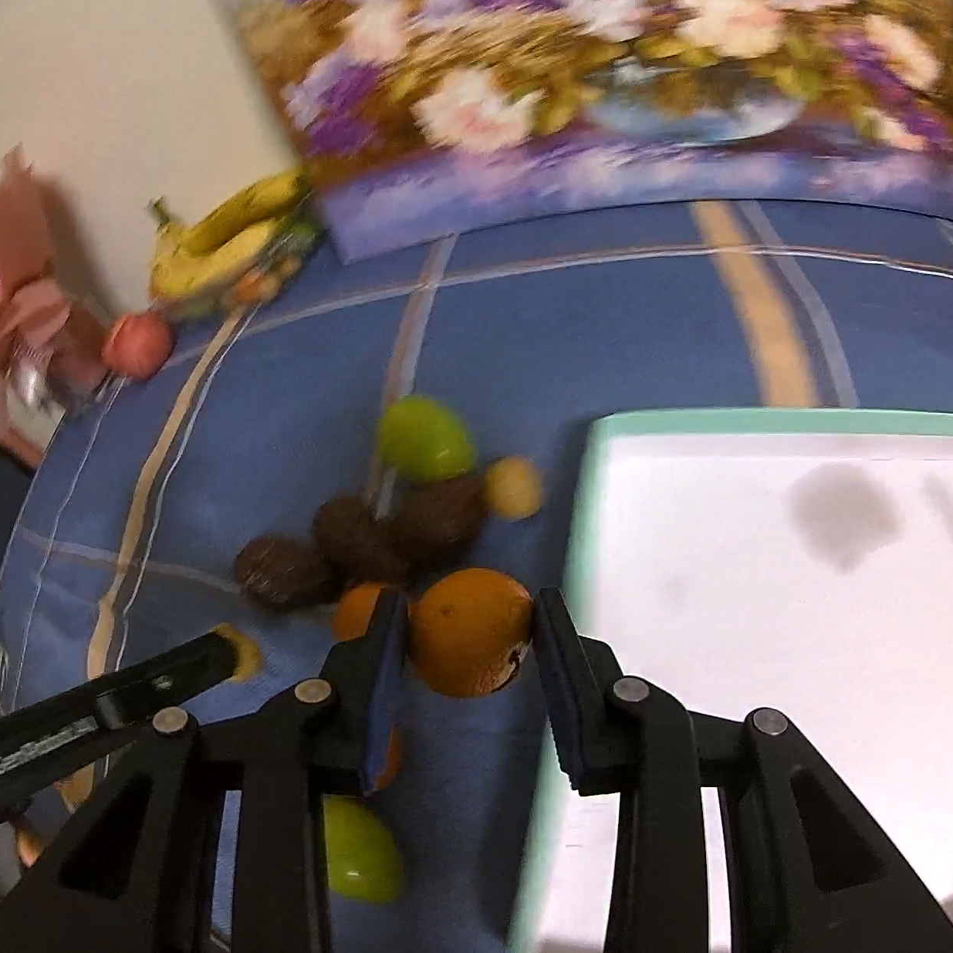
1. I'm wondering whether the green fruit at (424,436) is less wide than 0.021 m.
No
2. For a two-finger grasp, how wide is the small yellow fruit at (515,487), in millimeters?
Looks like 23 mm.
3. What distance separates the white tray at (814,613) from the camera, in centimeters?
Looks like 13.9 cm.
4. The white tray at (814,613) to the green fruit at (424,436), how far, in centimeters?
About 18.0 cm apart.
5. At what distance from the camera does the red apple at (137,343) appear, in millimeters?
Around 396 mm.
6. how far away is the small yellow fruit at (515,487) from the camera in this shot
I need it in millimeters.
About 192 mm.
